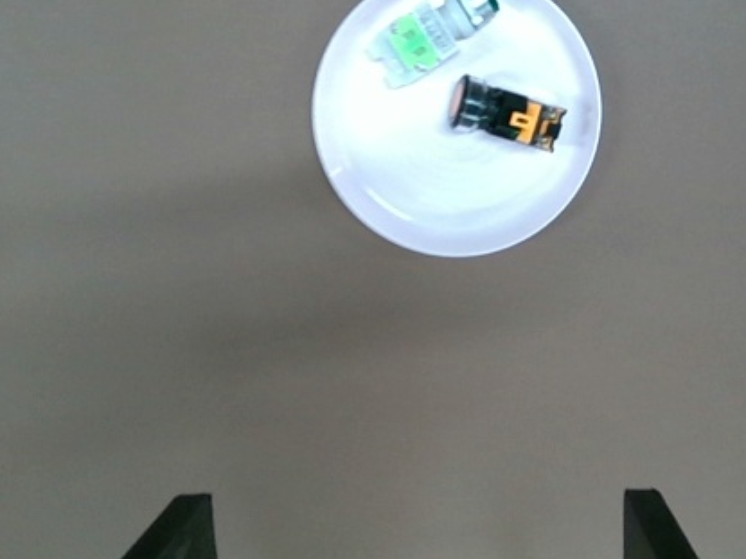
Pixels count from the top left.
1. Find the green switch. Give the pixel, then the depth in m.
column 421, row 36, 0.422 m
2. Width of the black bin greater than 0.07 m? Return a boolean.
not in frame
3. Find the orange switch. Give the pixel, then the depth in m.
column 509, row 115, 0.433 m
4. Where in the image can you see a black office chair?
no black office chair visible
